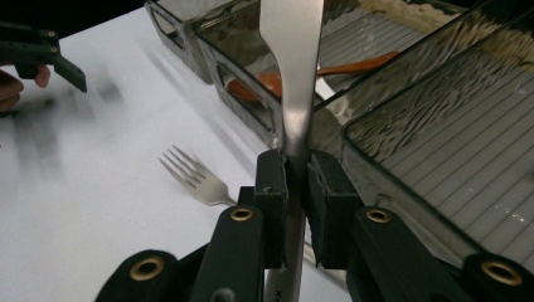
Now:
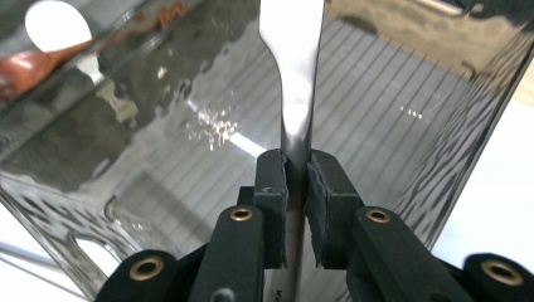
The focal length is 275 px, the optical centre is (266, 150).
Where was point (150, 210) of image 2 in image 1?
hidden
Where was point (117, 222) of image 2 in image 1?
hidden
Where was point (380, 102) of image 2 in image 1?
out of view
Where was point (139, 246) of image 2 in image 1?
hidden
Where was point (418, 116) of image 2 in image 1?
out of view
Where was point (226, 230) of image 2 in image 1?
on the gripper
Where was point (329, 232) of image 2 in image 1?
on the gripper
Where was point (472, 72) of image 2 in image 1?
out of view
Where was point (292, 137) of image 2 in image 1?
moved
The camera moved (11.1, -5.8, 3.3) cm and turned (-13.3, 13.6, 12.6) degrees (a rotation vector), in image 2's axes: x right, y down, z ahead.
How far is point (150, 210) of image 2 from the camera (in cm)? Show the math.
Match in image 1: hidden, so can't triangulate
Depth by eye ~ 18.0 cm
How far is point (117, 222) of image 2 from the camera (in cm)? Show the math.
Match in image 1: hidden, so can't triangulate
Depth by eye ~ 17.8 cm
